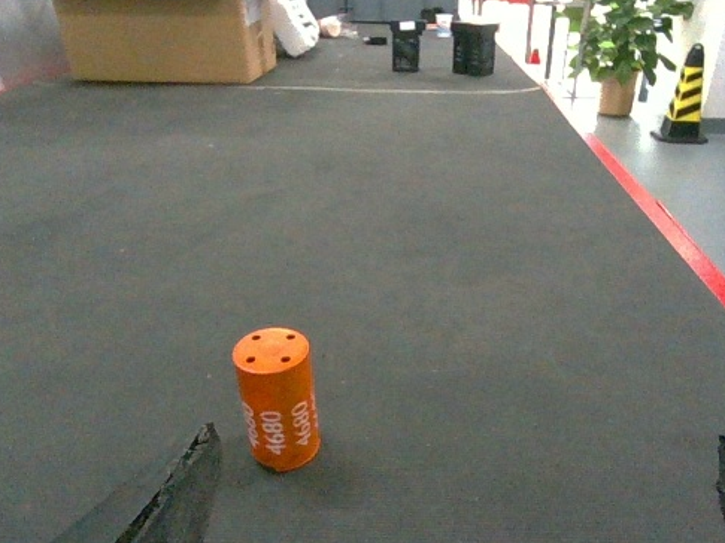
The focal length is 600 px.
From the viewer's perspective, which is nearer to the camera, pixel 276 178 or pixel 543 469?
pixel 543 469

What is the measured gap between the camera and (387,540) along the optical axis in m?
0.326

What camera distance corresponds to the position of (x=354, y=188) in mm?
846

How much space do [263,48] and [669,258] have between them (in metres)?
1.314

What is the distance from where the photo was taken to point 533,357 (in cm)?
47.0

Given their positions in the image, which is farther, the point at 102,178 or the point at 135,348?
the point at 102,178

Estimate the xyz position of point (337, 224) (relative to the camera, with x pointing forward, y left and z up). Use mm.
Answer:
(729, 30, 57)

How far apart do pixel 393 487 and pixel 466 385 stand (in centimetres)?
11.1

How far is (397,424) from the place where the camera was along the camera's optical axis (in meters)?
0.407

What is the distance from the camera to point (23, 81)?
159.4cm

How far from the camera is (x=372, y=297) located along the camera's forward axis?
1.853 feet

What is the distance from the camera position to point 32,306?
570 millimetres

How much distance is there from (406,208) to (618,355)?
1.235 ft

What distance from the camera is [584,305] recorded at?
1.779 feet

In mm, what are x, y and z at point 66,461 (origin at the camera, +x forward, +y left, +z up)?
(390, 188, -121)

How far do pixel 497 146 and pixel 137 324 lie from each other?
0.693 metres

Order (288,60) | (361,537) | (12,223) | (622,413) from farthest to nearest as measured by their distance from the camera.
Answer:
(288,60), (12,223), (622,413), (361,537)

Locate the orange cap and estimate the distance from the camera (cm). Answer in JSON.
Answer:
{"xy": [276, 399], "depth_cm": 34.6}
